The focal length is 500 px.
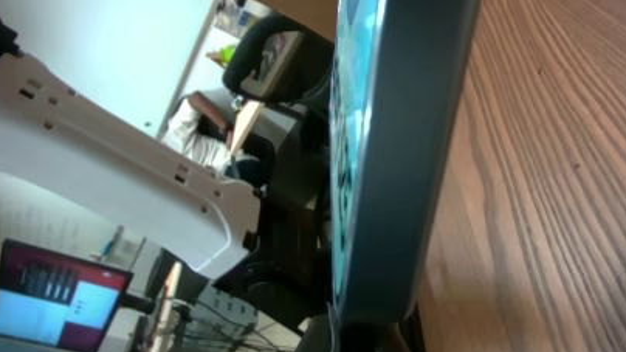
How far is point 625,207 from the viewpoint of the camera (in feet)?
0.896

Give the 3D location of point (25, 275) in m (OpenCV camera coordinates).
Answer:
(-0.763, 0.264, 1.418)

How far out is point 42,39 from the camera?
6.919ft

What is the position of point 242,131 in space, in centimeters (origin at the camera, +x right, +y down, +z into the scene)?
(-27.2, -17.9, 201.6)

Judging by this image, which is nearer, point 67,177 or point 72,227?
point 67,177

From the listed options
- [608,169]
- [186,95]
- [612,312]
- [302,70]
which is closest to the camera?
[612,312]

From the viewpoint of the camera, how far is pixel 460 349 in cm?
36.0

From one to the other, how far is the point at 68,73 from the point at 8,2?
1.114ft

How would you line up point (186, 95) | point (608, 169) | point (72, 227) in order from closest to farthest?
point (608, 169)
point (186, 95)
point (72, 227)

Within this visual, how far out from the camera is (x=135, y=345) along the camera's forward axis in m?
1.667

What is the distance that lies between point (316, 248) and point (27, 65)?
9.61 inches

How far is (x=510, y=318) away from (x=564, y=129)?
0.442ft

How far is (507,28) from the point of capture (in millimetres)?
440

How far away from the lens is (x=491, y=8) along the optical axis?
18.81 inches

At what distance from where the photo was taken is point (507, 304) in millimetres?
332

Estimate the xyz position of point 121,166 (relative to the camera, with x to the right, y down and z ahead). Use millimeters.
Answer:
(-121, -6, 331)

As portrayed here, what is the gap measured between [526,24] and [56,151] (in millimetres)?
374

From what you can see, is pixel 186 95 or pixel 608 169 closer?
pixel 608 169

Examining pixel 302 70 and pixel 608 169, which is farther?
pixel 302 70

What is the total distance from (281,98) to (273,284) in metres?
1.409

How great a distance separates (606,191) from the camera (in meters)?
0.288

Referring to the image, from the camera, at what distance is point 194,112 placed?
2.303 meters

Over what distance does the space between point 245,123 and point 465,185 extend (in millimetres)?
1635
